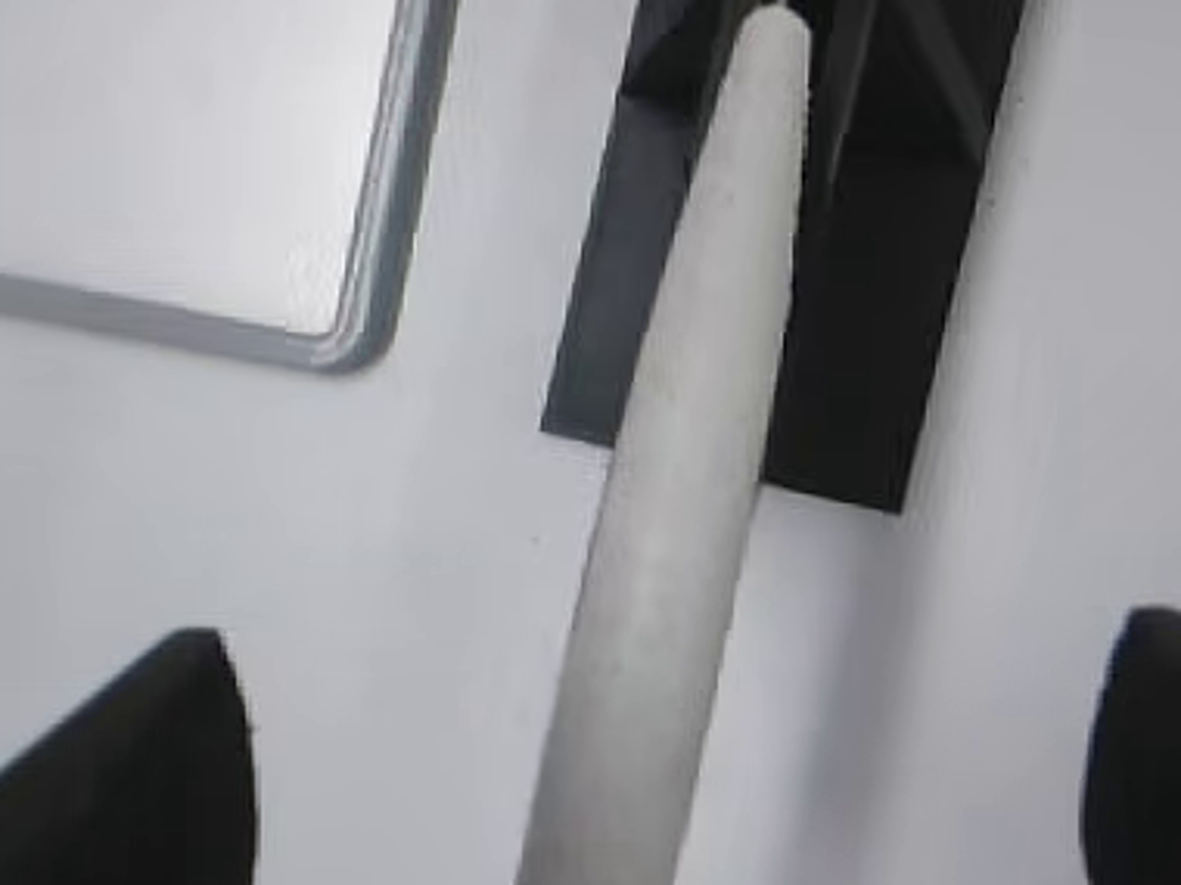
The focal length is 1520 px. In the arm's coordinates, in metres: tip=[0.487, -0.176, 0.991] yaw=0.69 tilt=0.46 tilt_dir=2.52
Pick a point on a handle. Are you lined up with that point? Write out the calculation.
Handle: pixel (669, 579)
Going straight down, the gripper lands at: (732, 638)
Error right in the image ≈ -0.006 m
Error up in the image ≈ 0.008 m
Image right, in the arm's axes = (cos(yaw), sin(yaw)) = (cos(0.69), sin(0.69)) = (0.771, 0.637)
Image up, in the arm's axes = (-sin(yaw), cos(yaw)) = (-0.637, 0.771)
Move = error right × image right + error up × image up = -0.006 × (0.771, 0.637) + 0.008 × (-0.637, 0.771) = (-0.010, 0.002) m
Goal = tip + move = (0.487, -0.176) + (-0.010, 0.002) = (0.477, -0.174) m
Distance to move = √((-0.010)² + 0.002²) = 0.010 m
Lined up (within 0.02 m)? 0.010 < 0.02, so yes
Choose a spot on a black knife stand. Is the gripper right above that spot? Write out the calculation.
Black knife stand: pixel (822, 141)
Going straight down, the gripper lands at: (732, 638)
Error right in the image ≈ 0.012 m
Error up in the image ≈ 0.064 m
Image right, in the arm's axes = (cos(yaw), sin(yaw)) = (cos(0.69), sin(0.69)) = (0.771, 0.637)
Image up, in the arm's axes = (-sin(yaw), cos(yaw)) = (-0.637, 0.771)
Move = error right × image right + error up × image up = 0.012 × (0.771, 0.637) + 0.064 × (-0.637, 0.771) = (-0.032, 0.057) m
Goal = tip + move = (0.487, -0.176) + (-0.032, 0.057) = (0.455, -0.119) m
Distance to move = √((-0.032)² + 0.057²) = 0.065 m
Lined up (within 0.02 m)? 0.065 ≥ 0.02, so no
